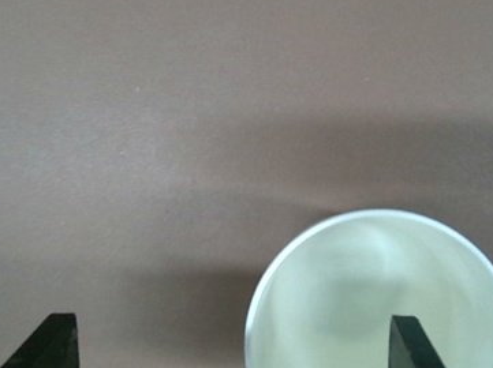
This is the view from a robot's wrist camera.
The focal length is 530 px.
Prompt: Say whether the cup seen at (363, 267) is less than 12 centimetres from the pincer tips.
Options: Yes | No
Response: Yes

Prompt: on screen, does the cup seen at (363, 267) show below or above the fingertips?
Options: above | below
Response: above

